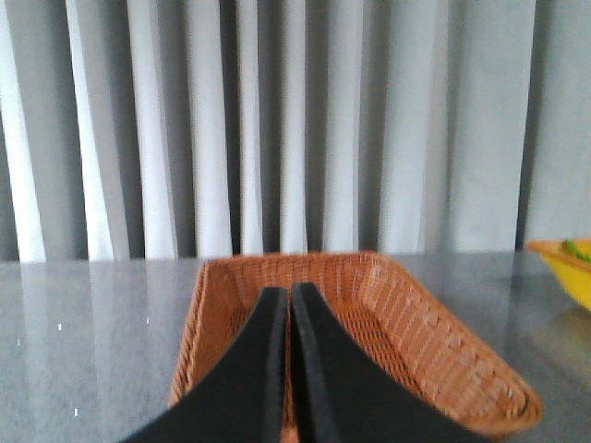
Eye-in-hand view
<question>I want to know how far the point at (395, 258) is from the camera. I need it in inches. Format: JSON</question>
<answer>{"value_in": 31.2}</answer>
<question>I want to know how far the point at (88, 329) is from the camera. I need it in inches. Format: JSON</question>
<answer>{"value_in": 20.5}</answer>
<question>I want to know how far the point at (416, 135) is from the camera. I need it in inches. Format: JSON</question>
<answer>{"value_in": 29.8}</answer>
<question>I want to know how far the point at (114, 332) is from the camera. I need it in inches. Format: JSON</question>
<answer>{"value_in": 20.3}</answer>
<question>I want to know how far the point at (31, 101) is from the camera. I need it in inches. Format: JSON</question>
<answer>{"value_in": 27.6}</answer>
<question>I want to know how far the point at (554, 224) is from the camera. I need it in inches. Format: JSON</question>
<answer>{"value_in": 31.3}</answer>
